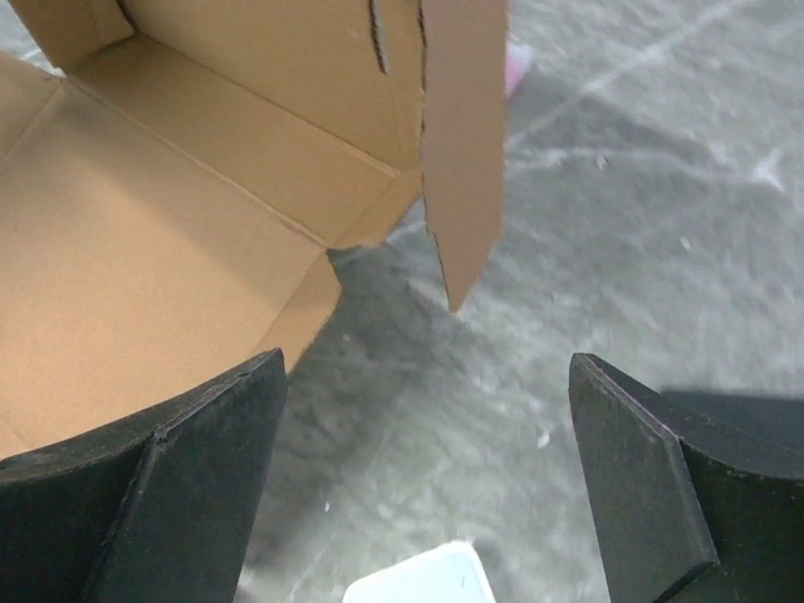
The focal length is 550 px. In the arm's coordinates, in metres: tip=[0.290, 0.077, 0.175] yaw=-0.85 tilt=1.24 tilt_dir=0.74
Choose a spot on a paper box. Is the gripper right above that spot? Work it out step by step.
Paper box: at (140, 189)
Spot straight below the gripper: (451, 442)
Gap right in the picture ≈ -0.180 m
Gap up in the picture ≈ 0.139 m
Picture right, in the arm's axes = (cos(yaw), sin(yaw)) = (cos(-0.85), sin(-0.85)) = (0.660, -0.751)
Picture up, in the arm's axes = (-sin(yaw), cos(yaw)) = (0.751, 0.660)
Move = gap right × picture right + gap up × picture up = -0.180 × (0.660, -0.751) + 0.139 × (0.751, 0.660) = (-0.014, 0.227) m
Target = tip + move = (0.290, 0.077) + (-0.014, 0.227) = (0.276, 0.304) m
Distance to move = √((-0.014)² + 0.227²) = 0.227 m
Lined up (within 0.02 m)? 0.227 ≥ 0.02, so no
